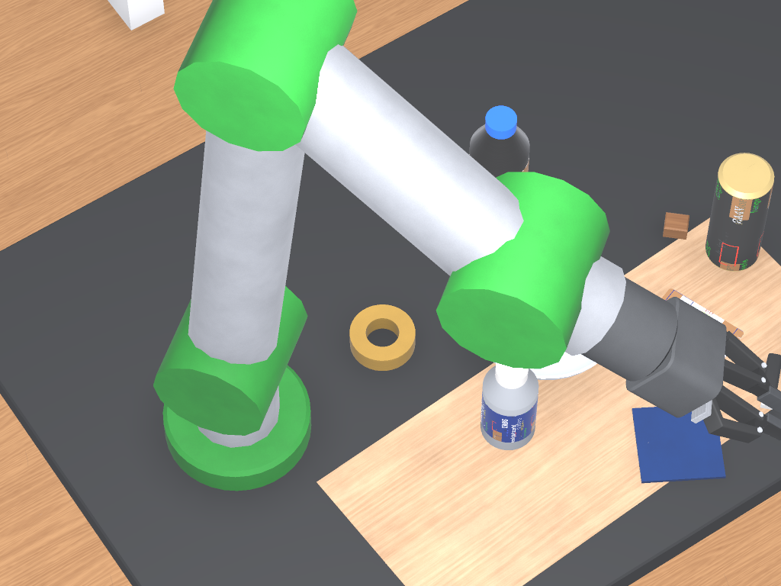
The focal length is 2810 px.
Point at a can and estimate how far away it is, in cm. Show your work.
Location: (739, 211)
Edge pixels: (712, 206), (765, 217)
Apparent span = √((765 − 712)² + (217 − 206)²) = 54 px
Real span ≈ 5.1 cm
Depth = focal length × real span ÷ apparent span = 2810 × 5.1 ÷ 54 = 265.4 cm
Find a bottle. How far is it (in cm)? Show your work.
Location: (509, 407)
Edge pixels: (481, 405), (536, 409)
Apparent span = √((536 − 481)² + (409 − 405)²) = 55 px
Real span ≈ 5.1 cm
Depth = focal length × real span ÷ apparent span = 2810 × 5.1 ÷ 55 = 260.6 cm
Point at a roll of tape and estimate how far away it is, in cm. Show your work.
Location: (382, 354)
Edge pixels: (382, 304), (382, 370)
Apparent span = 370 − 304 = 66 px
Real span ≈ 6.6 cm
Depth = focal length × real span ÷ apparent span = 2810 × 6.6 ÷ 66 = 281.0 cm
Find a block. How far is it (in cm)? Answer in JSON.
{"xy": [676, 226], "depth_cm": 275.5}
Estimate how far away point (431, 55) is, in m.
2.888
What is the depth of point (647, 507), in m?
2.610
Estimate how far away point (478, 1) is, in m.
2.924
